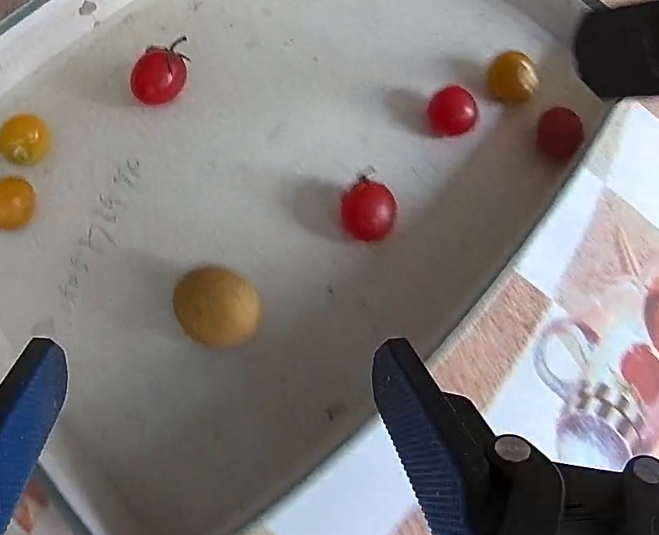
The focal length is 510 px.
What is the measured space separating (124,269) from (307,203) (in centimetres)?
6.9

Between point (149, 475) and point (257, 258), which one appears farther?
point (257, 258)

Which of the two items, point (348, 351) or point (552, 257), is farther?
point (552, 257)

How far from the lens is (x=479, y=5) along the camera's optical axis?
22.6cm

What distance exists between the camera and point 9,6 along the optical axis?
209 mm

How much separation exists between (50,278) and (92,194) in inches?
1.42

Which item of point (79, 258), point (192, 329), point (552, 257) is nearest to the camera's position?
point (192, 329)

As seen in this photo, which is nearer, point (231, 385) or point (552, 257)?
point (231, 385)

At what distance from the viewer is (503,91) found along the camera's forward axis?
0.197 m

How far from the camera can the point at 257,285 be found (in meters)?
0.172

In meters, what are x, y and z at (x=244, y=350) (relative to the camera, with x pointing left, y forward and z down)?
(0.027, 0.164, 0.027)

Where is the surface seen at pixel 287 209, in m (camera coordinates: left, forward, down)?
(0.015, 0.181, -0.021)

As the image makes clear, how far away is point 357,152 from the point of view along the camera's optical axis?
0.625 ft

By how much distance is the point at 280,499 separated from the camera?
12.4cm

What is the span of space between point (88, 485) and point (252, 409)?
5.9 cm

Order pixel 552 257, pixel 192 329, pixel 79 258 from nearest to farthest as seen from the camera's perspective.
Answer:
pixel 192 329 < pixel 79 258 < pixel 552 257

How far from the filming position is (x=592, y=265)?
19.0cm

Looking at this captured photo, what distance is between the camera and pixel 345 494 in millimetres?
158

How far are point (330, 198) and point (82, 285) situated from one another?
0.095m

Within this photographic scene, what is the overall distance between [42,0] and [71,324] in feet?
0.466

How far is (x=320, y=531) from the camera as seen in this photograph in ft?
0.503

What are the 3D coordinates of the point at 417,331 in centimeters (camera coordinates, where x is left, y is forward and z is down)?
(-3.1, 17.3, 2.2)

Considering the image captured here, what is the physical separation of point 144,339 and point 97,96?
0.107 meters
